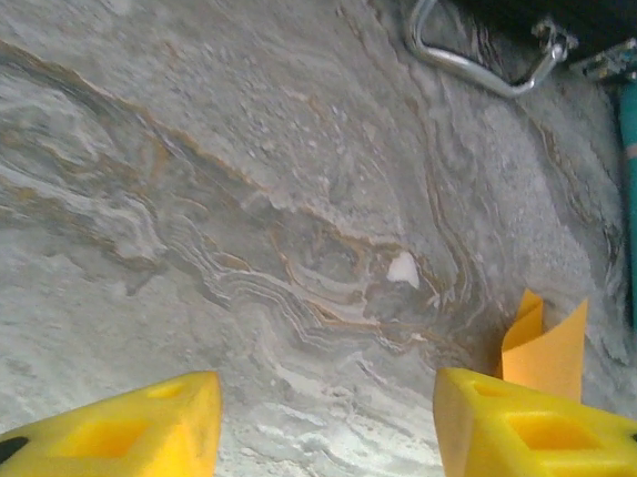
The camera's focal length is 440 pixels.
point column 243, row 30 range from camera:
196mm
less depth (point column 304, row 305 vs point column 466, row 284):
point column 304, row 305
point column 88, row 36 vs point column 572, row 373 closest:
point column 88, row 36
estimated depth of point column 523, row 306:
277mm
viewer distance to point column 286, row 294:
202mm
point column 286, row 294 to point column 572, row 373 straight line:
196mm
point column 523, row 306 distance from point column 88, row 36:
275mm
